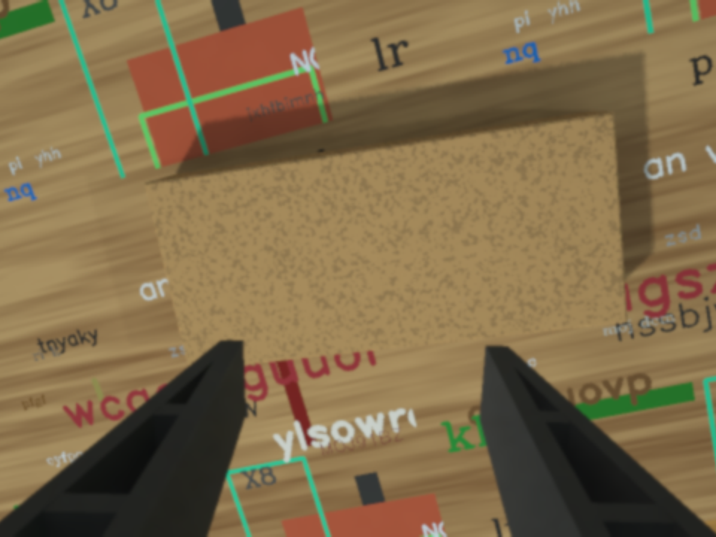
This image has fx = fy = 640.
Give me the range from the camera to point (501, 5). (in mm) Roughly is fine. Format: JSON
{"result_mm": 237}

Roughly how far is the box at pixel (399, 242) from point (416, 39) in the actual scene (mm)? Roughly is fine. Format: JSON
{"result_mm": 78}

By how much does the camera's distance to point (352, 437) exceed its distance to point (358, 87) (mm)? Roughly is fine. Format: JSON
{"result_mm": 38}

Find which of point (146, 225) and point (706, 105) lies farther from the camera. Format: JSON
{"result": "point (146, 225)"}

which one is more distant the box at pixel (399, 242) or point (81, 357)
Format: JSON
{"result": "point (81, 357)"}

